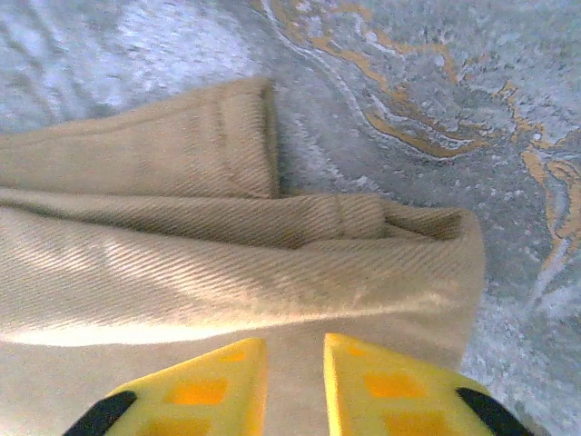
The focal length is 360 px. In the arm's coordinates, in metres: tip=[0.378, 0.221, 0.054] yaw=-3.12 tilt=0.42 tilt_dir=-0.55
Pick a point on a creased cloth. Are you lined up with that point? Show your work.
Creased cloth: pixel (150, 229)
Where the gripper would land: (315, 320)
Error right in the image ≈ -0.047 m
Error up in the image ≈ 0.029 m
Image right, in the arm's axes = (cos(yaw), sin(yaw)) = (cos(-3.12), sin(-3.12)) = (-1.000, -0.022)
Image up, in the arm's axes = (-sin(yaw), cos(yaw)) = (0.022, -1.000)
Move = error right * image right + error up * image up = -0.047 * (-1.000, -0.022) + 0.029 * (0.022, -1.000) = (0.048, -0.028) m
New position = tip + move = (0.378, 0.221) + (0.048, -0.028) = (0.426, 0.193) m
Distance to move = sqrt(0.048^2 + (-0.028)^2) = 0.056 m
Lined up (within 0.02 m)? 0.056 >= 0.02, so no
